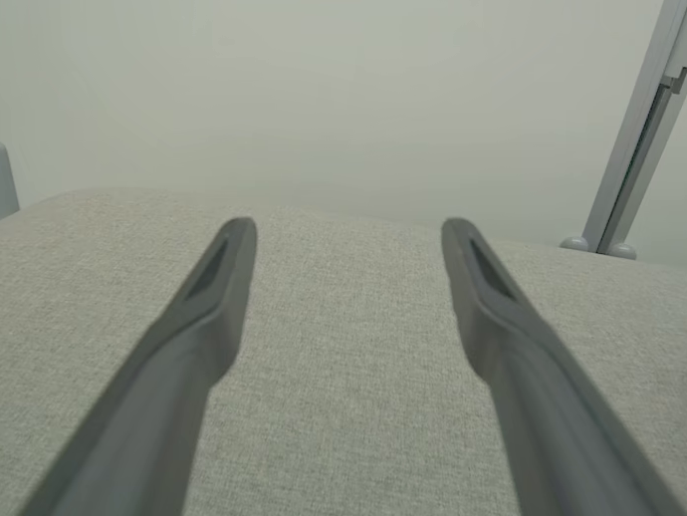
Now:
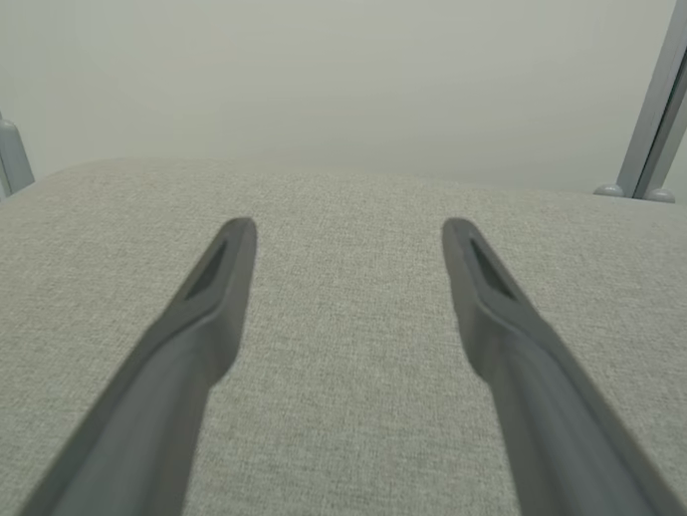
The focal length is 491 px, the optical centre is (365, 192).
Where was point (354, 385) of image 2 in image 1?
[331, 414]
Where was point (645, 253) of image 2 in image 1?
[599, 305]
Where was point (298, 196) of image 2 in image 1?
[284, 235]
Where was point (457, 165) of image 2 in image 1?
[434, 210]
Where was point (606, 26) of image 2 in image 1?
[576, 91]
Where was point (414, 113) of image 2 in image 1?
[396, 158]
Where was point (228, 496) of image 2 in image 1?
[212, 510]
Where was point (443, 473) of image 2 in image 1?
[407, 496]
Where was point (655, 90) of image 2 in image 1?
[620, 151]
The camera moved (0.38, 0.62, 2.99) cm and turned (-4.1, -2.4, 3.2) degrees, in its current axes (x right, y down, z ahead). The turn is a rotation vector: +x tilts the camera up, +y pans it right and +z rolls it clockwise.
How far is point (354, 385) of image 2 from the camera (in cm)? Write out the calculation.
Same point in image 1: (331, 414)
Lens distortion: small
With the camera's turn undone = (331, 414) rotated by (4.1, 2.4, -3.2) degrees = (363, 374)
Parallax in y = 374 − 385 = -11 px
Pixels from centre = 374 − 192 = 182 px
Depth = (focal length × move down − pixels from centre × move ahead) / parallax = (491 × 0.62 − 182 × 2.99) / (-11) = (304.42 − 544.18) / (-11) = -239.76 / (-11) = 21.8 cm
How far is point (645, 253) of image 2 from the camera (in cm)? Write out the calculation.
Same point in image 1: (599, 305)
Lens distortion: small
With the camera's turn undone = (599, 305) rotated by (4.1, 2.4, -3.2) degrees = (627, 257)
Parallax in x = 627 − 645 = -18 px
Pixels from centre = 627 − 365 = 262 px
Depth = (focal length × move right − pixels from centre × move ahead) / parallax = (491 × 0.38 − 262 × 2.99) / (-18) = (186.58 − 783.38) / (-18) = -596.8 / (-18) = 33.2 cm
